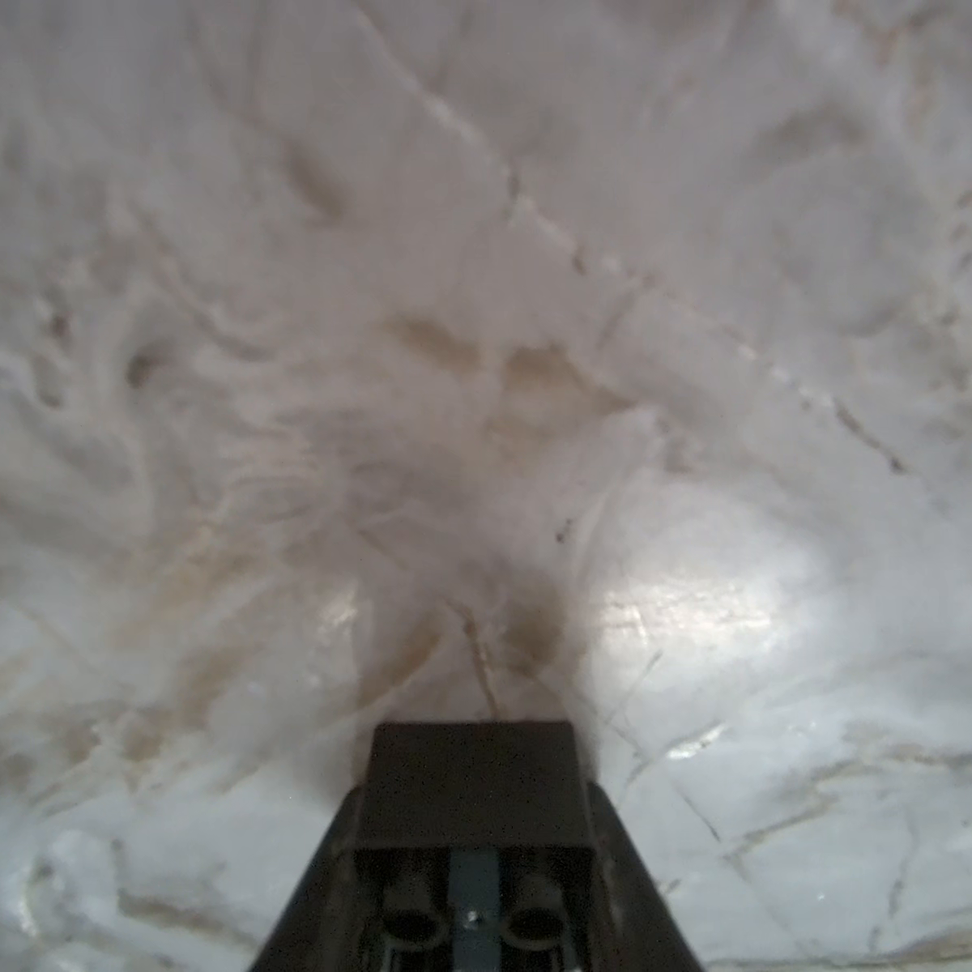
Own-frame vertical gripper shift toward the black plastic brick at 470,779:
up
